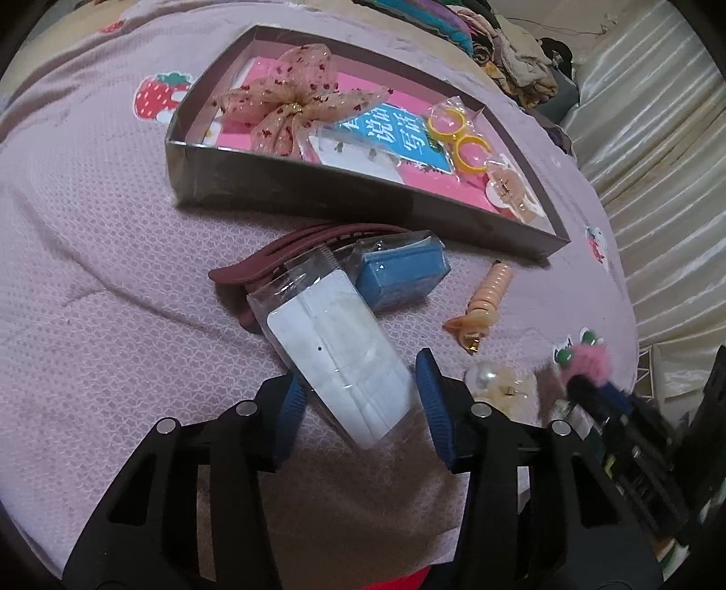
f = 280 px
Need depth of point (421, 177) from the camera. about 19.7 cm
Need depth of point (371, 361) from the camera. about 10.8 cm
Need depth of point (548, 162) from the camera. about 40.8 cm
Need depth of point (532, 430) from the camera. about 6.8 cm
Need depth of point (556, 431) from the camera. about 6.1 cm
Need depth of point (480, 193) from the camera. about 22.9 cm
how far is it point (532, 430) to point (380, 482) about 7.2 cm
